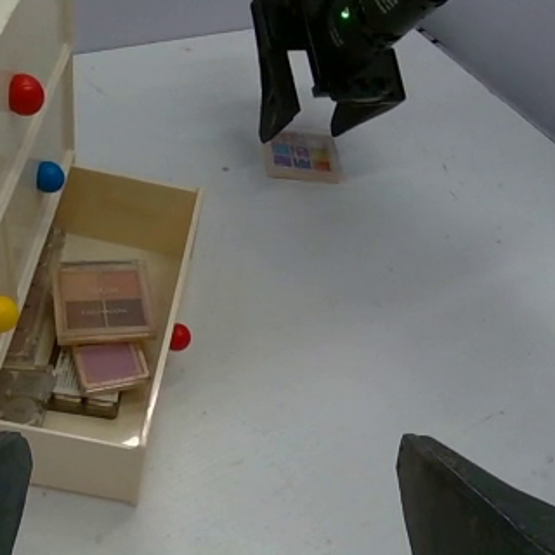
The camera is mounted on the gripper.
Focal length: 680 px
<question>Do you need to move left to be aligned with the red knob at pixel (26, 92)?</question>
<answer>yes</answer>
<question>Range to the blue knob at pixel (49, 174)?</question>
<answer>around 411 mm</answer>
<question>After going 100 mm forward, am I still short of the red knob at pixel (26, 92)?</question>
<answer>yes</answer>
<question>What is the lateral distance, with direction, from the gripper tips to the blue knob at pixel (49, 174)?</question>
<answer>109 mm left</answer>
